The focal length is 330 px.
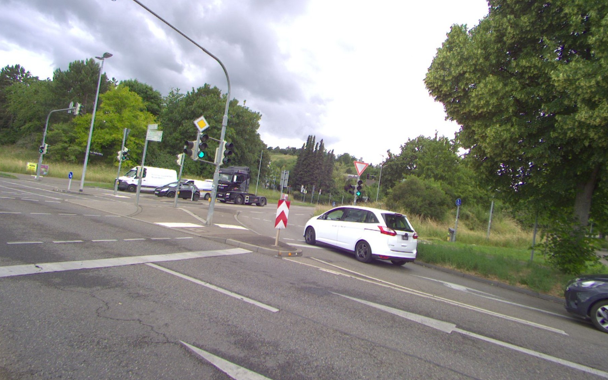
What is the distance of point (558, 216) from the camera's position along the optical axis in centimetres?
1269

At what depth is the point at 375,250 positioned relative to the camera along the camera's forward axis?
951 centimetres

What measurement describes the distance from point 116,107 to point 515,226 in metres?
51.3

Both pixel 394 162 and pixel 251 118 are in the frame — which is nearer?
pixel 394 162

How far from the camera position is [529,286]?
30.8ft

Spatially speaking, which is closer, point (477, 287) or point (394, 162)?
point (477, 287)

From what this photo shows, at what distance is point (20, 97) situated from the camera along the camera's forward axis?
5338cm

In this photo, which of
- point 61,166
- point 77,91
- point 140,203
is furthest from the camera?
point 77,91

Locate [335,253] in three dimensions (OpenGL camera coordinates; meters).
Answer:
(1.01, -1.97, -10.69)

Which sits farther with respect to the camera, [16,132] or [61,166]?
[16,132]

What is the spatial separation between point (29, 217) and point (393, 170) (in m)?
40.5

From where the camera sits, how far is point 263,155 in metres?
71.6

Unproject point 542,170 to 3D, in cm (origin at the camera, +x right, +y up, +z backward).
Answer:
(742, 58, -1042)

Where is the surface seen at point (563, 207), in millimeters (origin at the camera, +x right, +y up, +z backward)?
(8201, -531, -10543)

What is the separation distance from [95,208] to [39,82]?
59.0 metres

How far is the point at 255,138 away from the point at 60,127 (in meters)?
29.9

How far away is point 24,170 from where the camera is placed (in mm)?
32276

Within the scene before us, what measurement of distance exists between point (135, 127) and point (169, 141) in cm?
792

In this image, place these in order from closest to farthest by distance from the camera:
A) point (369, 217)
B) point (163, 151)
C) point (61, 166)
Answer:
point (369, 217)
point (61, 166)
point (163, 151)

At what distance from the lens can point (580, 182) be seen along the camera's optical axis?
10040 millimetres

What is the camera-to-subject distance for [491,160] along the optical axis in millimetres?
11752

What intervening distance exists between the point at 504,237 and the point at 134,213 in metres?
26.4

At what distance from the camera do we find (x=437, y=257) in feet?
38.4
